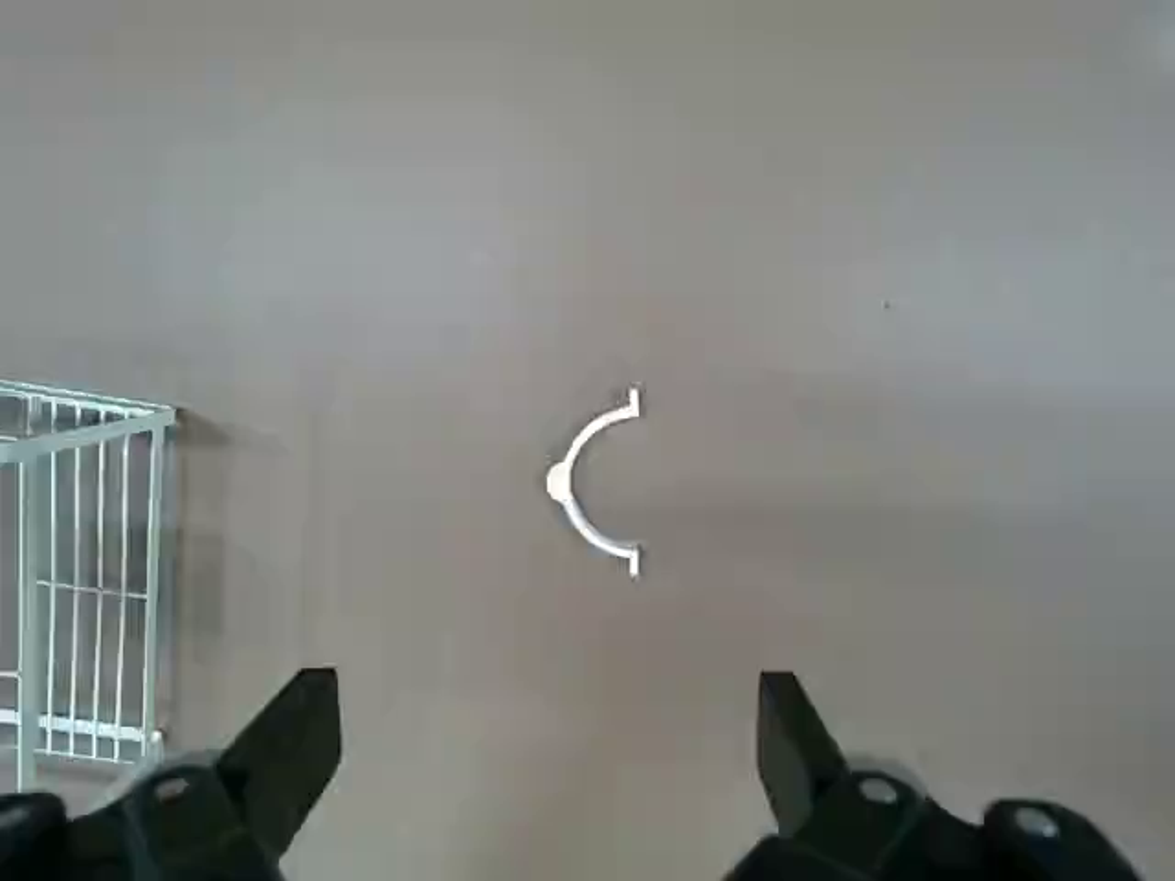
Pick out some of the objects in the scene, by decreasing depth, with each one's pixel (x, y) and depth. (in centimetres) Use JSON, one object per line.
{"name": "white wire rack", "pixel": [83, 483], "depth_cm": 59.4}
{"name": "white curved plastic handle", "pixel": [560, 474], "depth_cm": 58.8}

